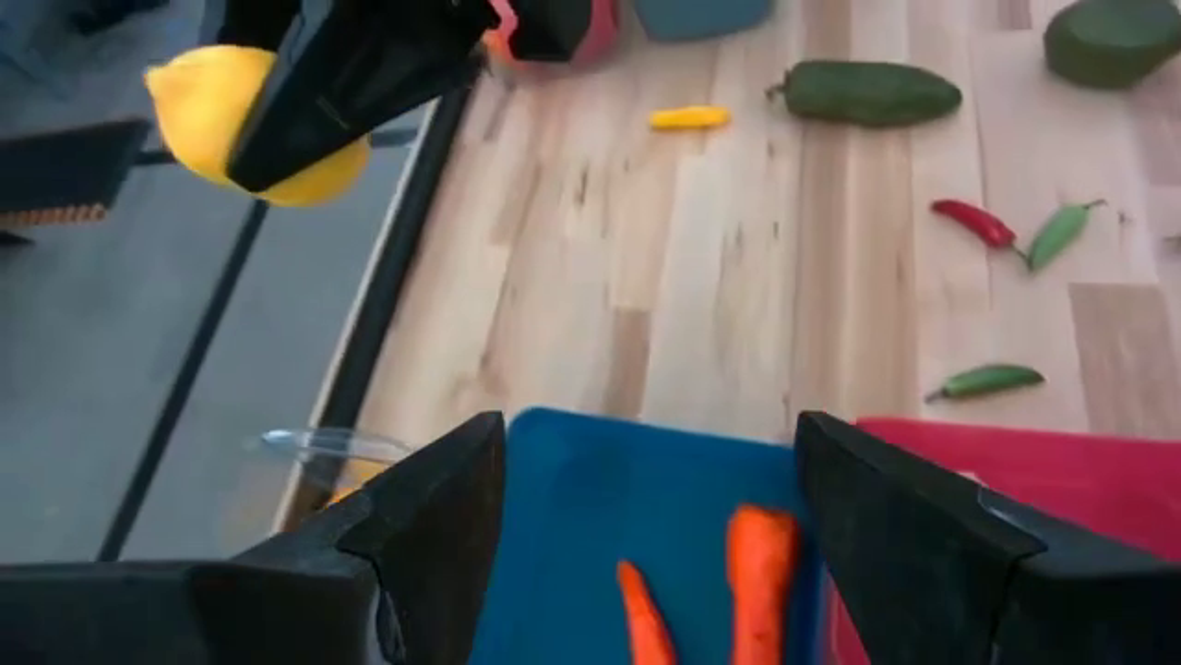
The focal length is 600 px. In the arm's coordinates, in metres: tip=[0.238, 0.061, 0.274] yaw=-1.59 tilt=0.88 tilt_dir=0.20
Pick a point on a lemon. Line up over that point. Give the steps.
Lemon: pixel (207, 84)
Where the gripper would land: (735, 592)
Offset right in the image: about -0.119 m
Offset up in the image: about 0.110 m
Image right, in the arm's axes = (cos(yaw), sin(yaw)) = (cos(-1.59), sin(-1.59)) = (-0.019, -1.000)
Image up, in the arm's axes = (-sin(yaw), cos(yaw)) = (1.000, -0.019)
Move = offset right * image right + offset up * image up = -0.119 * (-0.019, -1.000) + 0.110 * (1.000, -0.019) = (0.112, 0.117) m
New position = tip + move = (0.238, 0.061) + (0.112, 0.117) = (0.350, 0.178) m
Distance to move = sqrt(0.112^2 + 0.117^2) = 0.162 m
Already lined up (within 0.02 m)? 0.162 >= 0.02, so no
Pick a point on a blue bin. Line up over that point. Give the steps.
Blue bin: pixel (624, 490)
Where the gripper would land: (735, 592)
Offset right in the image: about -0.066 m
Offset up in the image: about 0.067 m
Image right, in the arm's axes = (cos(yaw), sin(yaw)) = (cos(-1.59), sin(-1.59)) = (-0.019, -1.000)
Image up, in the arm's axes = (-sin(yaw), cos(yaw)) = (1.000, -0.019)
Move = offset right * image right + offset up * image up = -0.066 * (-0.019, -1.000) + 0.067 * (1.000, -0.019) = (0.068, 0.065) m
New position = tip + move = (0.238, 0.061) + (0.068, 0.065) = (0.306, 0.126) m
Distance to move = sqrt(0.068^2 + 0.065^2) = 0.094 m
Already lined up (within 0.02 m)? 0.094 >= 0.02, so no
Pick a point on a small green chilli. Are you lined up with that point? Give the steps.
Small green chilli: pixel (999, 377)
Where the gripper would land: (735, 592)
Offset right in the image: about 0.168 m
Offset up in the image: about 0.115 m
Image right, in the arm's axes = (cos(yaw), sin(yaw)) = (cos(-1.59), sin(-1.59)) = (-0.019, -1.000)
Image up, in the arm's axes = (-sin(yaw), cos(yaw)) = (1.000, -0.019)
Move = offset right * image right + offset up * image up = 0.168 * (-0.019, -1.000) + 0.115 * (1.000, -0.019) = (0.112, -0.170) m
New position = tip + move = (0.238, 0.061) + (0.112, -0.170) = (0.350, -0.109) m
Distance to move = sqrt(0.112^2 + (-0.170)^2) = 0.204 m
Lined up (within 0.02 m)? 0.204 >= 0.02, so no
